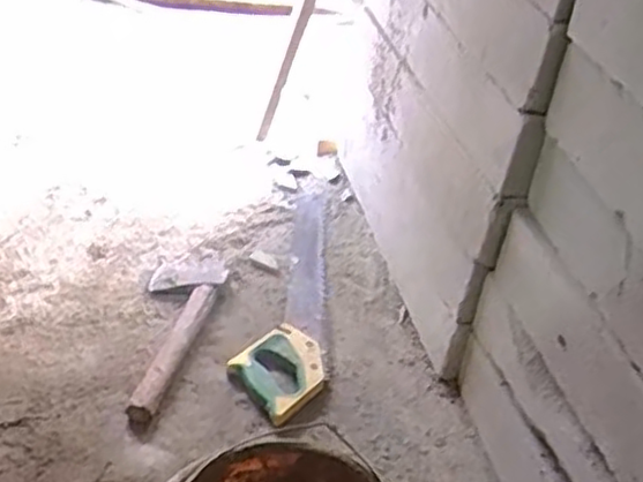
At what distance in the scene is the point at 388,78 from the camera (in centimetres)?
123.9

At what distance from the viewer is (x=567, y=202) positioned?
2.716ft

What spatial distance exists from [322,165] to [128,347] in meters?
0.640

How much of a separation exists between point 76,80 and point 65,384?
116.1 centimetres

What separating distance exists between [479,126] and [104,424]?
22.37 inches

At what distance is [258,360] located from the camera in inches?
41.96

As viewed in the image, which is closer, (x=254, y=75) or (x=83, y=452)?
(x=83, y=452)

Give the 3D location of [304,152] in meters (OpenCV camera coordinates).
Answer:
(-0.035, -0.177, 1.633)

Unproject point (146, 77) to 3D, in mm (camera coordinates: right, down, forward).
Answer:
(-422, -392, 1940)

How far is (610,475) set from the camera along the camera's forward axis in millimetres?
754

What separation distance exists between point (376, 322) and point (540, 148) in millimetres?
425

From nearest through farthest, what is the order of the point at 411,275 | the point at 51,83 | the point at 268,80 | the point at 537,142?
1. the point at 537,142
2. the point at 411,275
3. the point at 268,80
4. the point at 51,83

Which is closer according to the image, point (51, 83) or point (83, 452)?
point (83, 452)

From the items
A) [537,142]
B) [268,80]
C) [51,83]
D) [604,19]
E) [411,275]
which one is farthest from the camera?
[51,83]

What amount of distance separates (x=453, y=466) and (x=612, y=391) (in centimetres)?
29.0

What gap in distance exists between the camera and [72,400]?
98.9cm

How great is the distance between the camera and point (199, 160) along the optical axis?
1.666 m

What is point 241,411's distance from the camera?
3.335 ft

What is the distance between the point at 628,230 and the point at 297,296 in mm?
570

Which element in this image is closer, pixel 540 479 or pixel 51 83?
pixel 540 479

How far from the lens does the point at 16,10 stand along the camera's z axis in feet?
6.605

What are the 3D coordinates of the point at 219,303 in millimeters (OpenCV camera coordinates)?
(-149, 92, 1180)

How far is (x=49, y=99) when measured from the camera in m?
1.967
